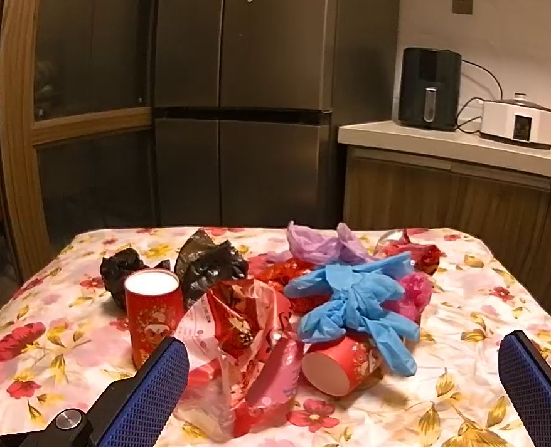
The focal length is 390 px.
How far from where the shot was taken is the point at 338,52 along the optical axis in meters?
1.028

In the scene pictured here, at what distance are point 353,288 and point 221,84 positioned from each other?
1.005m

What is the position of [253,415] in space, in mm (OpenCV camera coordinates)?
(-22, 149, 272)

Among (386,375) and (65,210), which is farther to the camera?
(65,210)

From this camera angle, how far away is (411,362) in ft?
1.012

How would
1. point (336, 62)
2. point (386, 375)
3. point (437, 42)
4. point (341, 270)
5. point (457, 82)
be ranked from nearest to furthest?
1. point (386, 375)
2. point (341, 270)
3. point (336, 62)
4. point (457, 82)
5. point (437, 42)

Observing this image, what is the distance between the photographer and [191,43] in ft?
3.925

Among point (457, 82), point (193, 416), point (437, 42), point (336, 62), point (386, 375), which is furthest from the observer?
point (437, 42)

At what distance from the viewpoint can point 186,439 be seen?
26.5 cm

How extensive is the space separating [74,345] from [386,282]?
33.3cm

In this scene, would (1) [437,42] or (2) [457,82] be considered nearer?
(2) [457,82]

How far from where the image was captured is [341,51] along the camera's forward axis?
1043 mm

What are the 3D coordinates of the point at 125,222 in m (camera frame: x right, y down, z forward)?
(-0.625, -0.006, 1.498)

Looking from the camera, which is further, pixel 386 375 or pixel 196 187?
pixel 196 187

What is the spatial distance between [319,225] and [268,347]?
2.836 ft

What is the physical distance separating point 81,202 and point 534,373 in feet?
4.771

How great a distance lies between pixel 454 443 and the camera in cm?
26.4

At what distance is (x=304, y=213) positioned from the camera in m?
1.139

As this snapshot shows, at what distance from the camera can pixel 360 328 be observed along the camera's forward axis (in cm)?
31.8

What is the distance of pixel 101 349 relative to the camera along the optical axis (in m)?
0.357

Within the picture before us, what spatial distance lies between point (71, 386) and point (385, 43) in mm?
1471

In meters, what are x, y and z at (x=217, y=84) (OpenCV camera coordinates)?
(-0.200, -0.447, 1.177)

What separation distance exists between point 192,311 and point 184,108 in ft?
3.552
